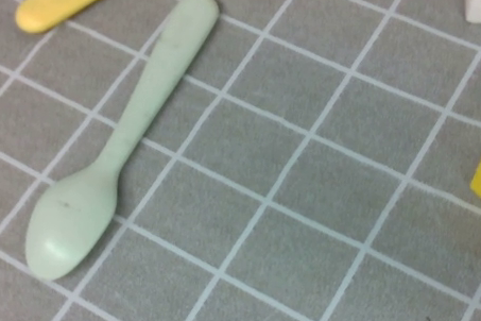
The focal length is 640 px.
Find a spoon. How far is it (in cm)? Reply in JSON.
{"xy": [110, 154], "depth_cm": 29.2}
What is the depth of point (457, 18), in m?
0.317
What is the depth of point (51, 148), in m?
0.303
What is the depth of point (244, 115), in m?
0.303
